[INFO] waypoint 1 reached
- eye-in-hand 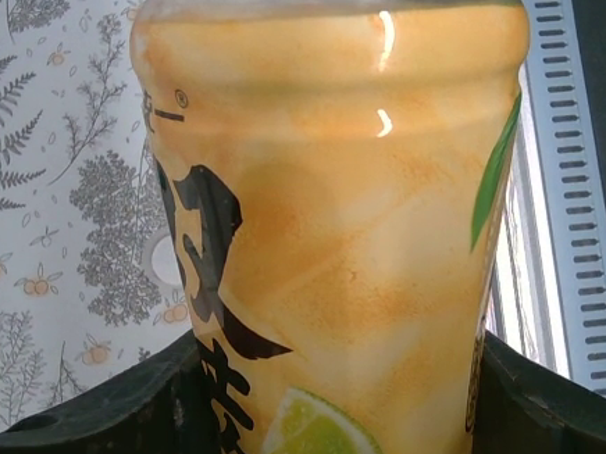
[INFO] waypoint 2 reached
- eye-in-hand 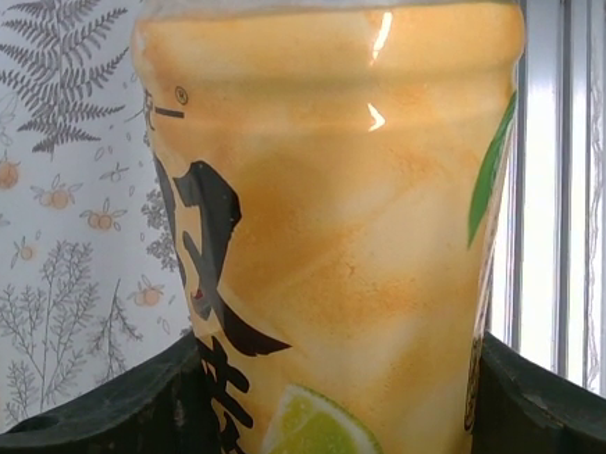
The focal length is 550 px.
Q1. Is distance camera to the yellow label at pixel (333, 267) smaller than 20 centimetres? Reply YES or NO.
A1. YES

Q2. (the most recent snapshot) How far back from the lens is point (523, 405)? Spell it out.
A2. eight centimetres

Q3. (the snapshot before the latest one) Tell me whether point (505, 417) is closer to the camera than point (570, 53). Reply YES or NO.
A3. YES

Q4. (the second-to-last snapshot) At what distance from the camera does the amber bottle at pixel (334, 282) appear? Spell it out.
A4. seven centimetres

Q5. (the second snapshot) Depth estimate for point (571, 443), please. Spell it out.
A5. seven centimetres

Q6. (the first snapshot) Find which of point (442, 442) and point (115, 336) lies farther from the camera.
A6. point (115, 336)

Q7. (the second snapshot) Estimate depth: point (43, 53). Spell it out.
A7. forty-one centimetres

